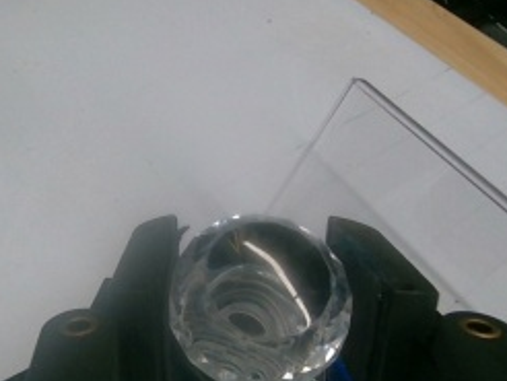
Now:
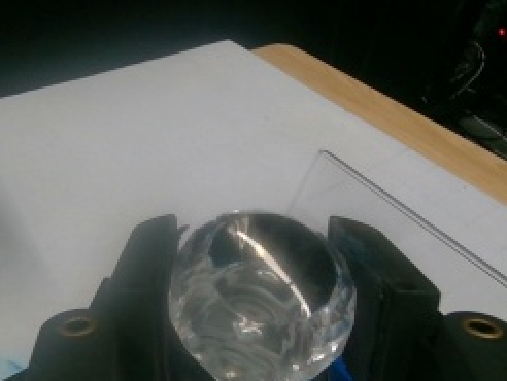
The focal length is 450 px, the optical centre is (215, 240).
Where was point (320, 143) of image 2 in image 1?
[339, 55]
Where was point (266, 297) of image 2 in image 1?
moved
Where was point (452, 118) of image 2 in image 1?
[472, 24]
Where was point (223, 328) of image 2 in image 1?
moved
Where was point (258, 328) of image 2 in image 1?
moved
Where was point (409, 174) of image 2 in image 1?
[449, 103]
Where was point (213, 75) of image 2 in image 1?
out of view
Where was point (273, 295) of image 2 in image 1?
moved
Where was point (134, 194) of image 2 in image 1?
[92, 124]
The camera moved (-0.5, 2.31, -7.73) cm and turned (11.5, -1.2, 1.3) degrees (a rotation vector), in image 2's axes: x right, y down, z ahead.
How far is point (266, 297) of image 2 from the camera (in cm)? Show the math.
In image 1: it moved, so can't triangulate
Estimated depth: about 8.3 cm
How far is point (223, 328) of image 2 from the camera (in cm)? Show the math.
In image 1: it moved, so can't triangulate
Estimated depth: about 8.1 cm
